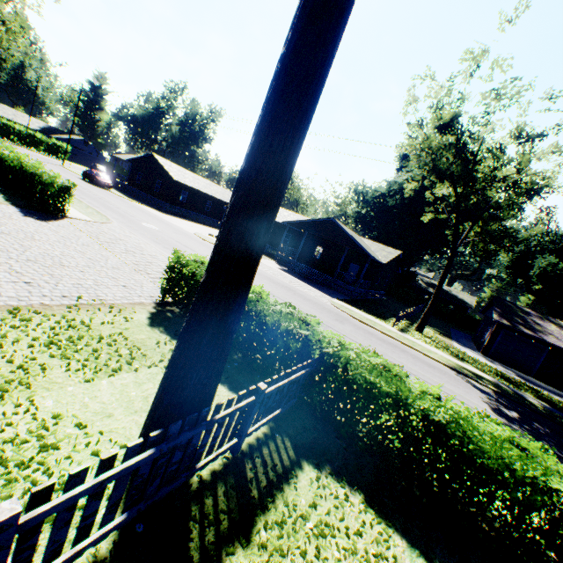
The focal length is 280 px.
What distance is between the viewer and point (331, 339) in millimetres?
6750

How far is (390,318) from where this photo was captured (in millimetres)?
24656

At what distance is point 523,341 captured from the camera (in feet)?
82.2

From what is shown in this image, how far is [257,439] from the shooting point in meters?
5.13

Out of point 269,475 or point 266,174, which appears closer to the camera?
point 266,174

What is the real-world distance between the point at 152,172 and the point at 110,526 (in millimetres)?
45564

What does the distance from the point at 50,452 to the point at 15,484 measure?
45cm

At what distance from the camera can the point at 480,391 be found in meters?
14.1

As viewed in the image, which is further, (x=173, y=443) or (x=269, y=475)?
(x=269, y=475)

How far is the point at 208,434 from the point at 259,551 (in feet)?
4.73

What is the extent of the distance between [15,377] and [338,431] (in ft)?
19.1

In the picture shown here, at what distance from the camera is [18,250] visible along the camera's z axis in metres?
8.76

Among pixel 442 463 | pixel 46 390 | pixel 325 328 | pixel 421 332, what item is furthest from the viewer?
pixel 421 332

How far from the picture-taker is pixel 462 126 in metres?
20.6

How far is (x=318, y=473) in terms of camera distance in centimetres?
492

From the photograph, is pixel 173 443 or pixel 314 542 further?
pixel 314 542

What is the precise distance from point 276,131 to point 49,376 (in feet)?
17.1

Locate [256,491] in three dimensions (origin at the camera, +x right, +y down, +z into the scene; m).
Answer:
(-0.37, 3.09, 4.14)

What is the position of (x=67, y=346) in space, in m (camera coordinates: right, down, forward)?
(-4.11, 1.24, 5.41)

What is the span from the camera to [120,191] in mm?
39594

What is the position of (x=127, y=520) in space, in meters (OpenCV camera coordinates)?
(-1.64, 2.55, 3.00)

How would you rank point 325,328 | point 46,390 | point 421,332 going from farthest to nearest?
point 421,332 → point 325,328 → point 46,390

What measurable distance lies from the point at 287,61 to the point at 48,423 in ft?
17.9
